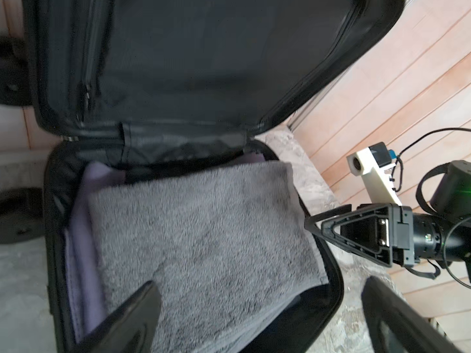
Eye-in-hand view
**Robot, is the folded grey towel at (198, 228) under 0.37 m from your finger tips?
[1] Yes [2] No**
[1]

